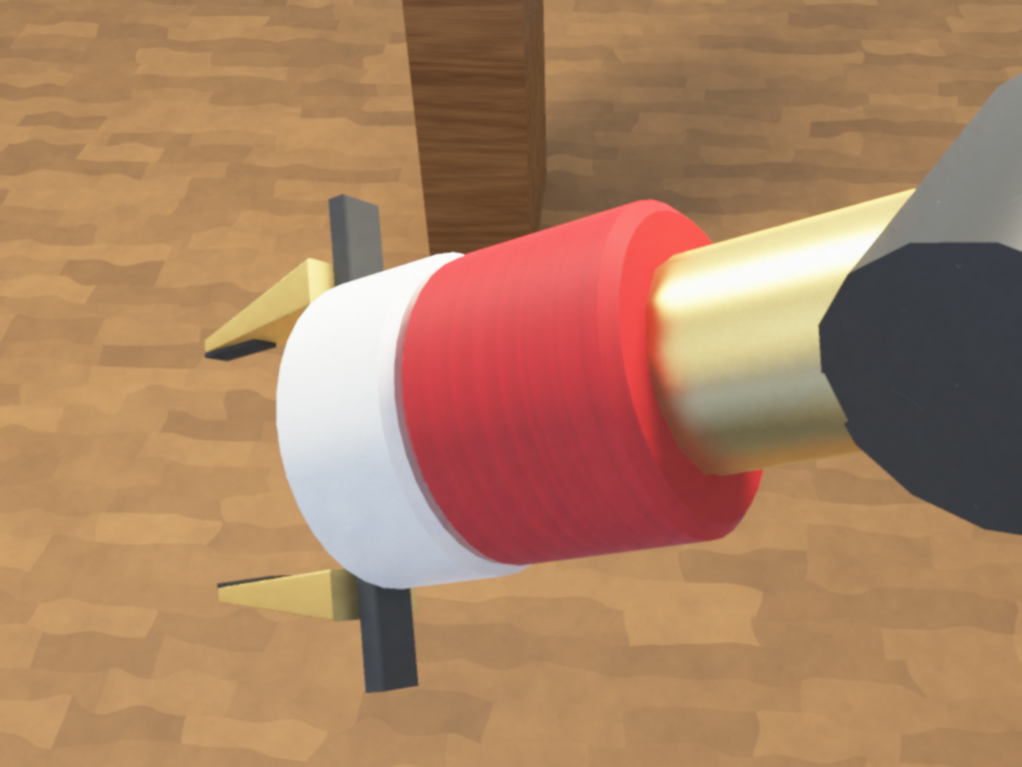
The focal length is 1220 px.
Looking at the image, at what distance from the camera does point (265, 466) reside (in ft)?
5.771

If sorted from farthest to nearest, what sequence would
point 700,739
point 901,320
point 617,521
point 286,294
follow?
point 700,739, point 286,294, point 617,521, point 901,320

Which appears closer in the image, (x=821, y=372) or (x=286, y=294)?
(x=821, y=372)

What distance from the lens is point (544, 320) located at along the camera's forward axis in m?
0.233

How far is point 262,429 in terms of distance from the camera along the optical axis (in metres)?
1.809

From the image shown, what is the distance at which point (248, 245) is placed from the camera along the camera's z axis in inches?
83.01

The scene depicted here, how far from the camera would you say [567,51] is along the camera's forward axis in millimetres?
2504

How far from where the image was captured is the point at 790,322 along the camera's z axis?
21.7cm

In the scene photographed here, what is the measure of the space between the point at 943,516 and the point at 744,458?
1527 mm

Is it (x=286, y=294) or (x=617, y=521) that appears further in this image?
(x=286, y=294)

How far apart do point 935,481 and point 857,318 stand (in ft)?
0.115

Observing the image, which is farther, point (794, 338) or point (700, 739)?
point (700, 739)

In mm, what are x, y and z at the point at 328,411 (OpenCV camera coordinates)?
(-39, 6, 259)

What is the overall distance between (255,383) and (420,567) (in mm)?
1650

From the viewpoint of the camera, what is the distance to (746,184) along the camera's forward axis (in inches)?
85.68

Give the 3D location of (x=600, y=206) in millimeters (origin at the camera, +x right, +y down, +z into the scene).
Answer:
(157, -311, 2148)

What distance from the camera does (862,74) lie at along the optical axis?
2.406 m

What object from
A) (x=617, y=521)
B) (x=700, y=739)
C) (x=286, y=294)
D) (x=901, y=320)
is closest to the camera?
(x=901, y=320)

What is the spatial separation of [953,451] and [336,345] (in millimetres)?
127

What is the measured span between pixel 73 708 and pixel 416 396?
1.412 m

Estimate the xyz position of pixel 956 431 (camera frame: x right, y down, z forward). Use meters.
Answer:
(0.075, 0.008, 0.205)

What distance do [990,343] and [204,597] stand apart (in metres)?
1.523

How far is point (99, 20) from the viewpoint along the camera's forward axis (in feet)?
8.727
